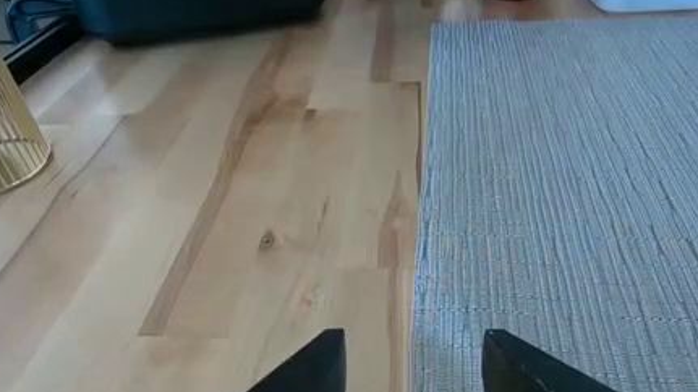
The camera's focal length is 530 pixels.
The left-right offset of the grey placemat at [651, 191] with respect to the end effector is 15.1 cm right.
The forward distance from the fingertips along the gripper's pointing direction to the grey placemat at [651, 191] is 19.7 cm.
